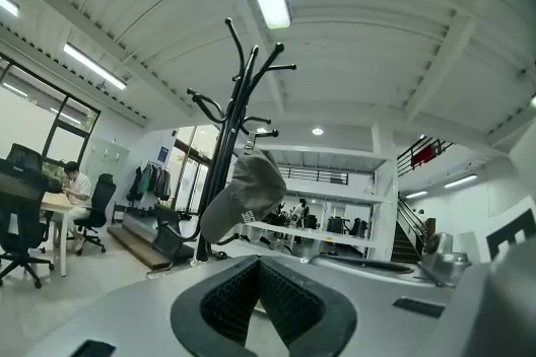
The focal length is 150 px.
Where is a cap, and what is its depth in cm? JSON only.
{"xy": [255, 191], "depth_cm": 33.9}
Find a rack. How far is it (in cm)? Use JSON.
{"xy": [232, 119], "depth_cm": 39.0}
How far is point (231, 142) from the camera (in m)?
0.395
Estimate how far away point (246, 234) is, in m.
2.150
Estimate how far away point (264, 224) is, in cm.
148.1
